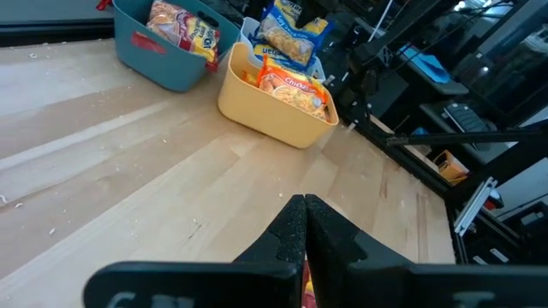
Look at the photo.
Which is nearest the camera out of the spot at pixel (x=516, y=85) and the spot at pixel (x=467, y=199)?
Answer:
The spot at pixel (x=467, y=199).
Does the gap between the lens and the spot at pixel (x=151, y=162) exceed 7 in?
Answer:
Yes.
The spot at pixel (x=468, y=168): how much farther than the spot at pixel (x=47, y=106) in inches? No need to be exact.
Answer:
26 in.
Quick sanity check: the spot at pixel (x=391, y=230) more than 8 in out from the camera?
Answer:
Yes.
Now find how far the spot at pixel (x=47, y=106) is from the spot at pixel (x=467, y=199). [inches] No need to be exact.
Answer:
32 in.
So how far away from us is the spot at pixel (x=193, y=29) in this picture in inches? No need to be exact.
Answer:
17 in.
